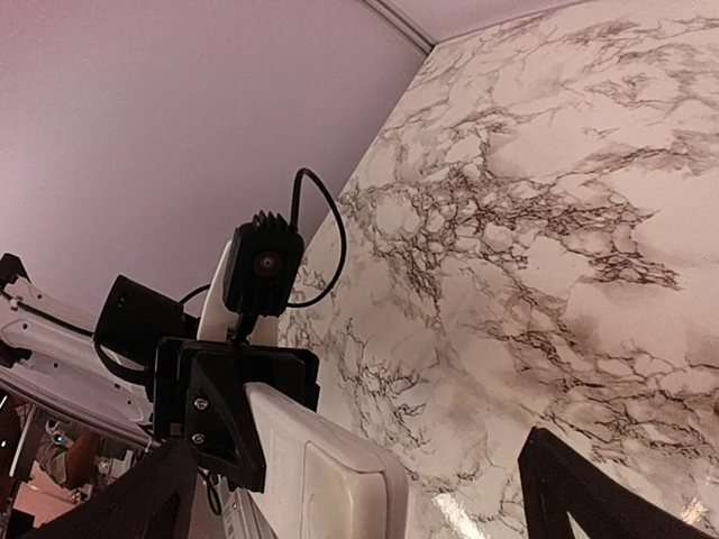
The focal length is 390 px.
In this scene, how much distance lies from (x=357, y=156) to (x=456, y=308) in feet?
1.558

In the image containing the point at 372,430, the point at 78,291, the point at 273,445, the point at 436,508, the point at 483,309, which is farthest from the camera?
the point at 78,291

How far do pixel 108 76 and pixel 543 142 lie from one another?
0.657m

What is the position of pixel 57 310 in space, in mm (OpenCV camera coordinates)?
(-280, 42, 295)

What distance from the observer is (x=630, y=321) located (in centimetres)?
18.8

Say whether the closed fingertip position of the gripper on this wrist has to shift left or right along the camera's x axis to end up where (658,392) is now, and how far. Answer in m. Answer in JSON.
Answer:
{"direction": "right", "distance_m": 0.164}

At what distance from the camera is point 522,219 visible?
0.299m

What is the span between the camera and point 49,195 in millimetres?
529

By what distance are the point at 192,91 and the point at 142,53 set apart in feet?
0.394

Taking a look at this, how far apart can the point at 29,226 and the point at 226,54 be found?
468mm

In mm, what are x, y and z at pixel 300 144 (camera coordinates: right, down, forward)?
(-91, -222, 676)

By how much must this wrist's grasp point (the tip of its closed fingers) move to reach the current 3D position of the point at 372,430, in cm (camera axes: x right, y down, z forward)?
(1.7, 9.7, 23.4)

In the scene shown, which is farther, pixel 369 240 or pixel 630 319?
pixel 369 240

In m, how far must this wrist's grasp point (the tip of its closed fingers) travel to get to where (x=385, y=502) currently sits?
0.016

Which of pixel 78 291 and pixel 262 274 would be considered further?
pixel 78 291

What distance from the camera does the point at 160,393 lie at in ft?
0.636

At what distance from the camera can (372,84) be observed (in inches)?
27.41

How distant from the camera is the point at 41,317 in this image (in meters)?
0.282

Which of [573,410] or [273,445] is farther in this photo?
[573,410]

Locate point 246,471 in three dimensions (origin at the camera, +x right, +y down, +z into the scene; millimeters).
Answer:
(-43, 85, 142)

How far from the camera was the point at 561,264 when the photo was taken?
25.0 cm

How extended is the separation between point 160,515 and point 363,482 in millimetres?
53

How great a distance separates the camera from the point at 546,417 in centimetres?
20.7

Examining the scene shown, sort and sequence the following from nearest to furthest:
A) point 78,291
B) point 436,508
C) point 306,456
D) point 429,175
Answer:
point 306,456, point 436,508, point 429,175, point 78,291

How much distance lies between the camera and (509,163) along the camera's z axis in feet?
1.120

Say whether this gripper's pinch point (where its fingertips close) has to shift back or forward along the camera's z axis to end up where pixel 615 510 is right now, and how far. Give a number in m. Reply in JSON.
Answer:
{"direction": "back", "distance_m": 0.042}

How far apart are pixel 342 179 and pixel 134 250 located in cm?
40.6
